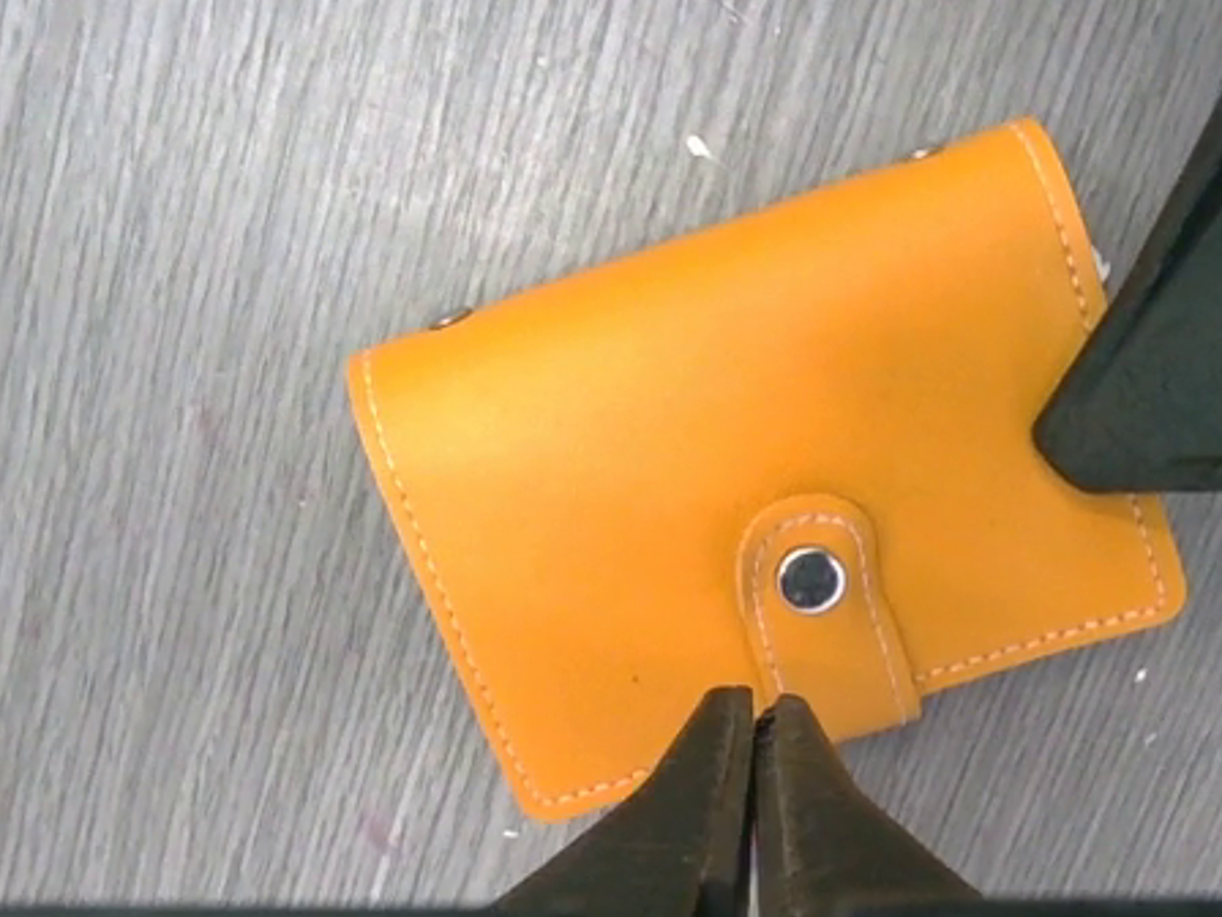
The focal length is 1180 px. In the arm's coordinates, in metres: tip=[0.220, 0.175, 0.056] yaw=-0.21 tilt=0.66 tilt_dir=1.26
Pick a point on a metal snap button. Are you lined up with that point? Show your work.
Metal snap button: pixel (811, 579)
Going straight down, the gripper lands at: (738, 670)
Error right in the image ≈ 0.010 m
Error up in the image ≈ 0.014 m
Image right, in the arm's axes = (cos(yaw), sin(yaw)) = (cos(-0.21), sin(-0.21)) = (0.978, -0.208)
Image up, in the arm's axes = (-sin(yaw), cos(yaw)) = (0.208, 0.978)
Move = error right × image right + error up × image up = 0.010 × (0.978, -0.208) + 0.014 × (0.208, 0.978) = (0.013, 0.012) m
Target = tip + move = (0.220, 0.175) + (0.013, 0.012) = (0.233, 0.187) m
Length of the move = √(0.013² + 0.012²) = 0.018 m
Lined up (within 0.02 m)? 0.018 < 0.02, so yes
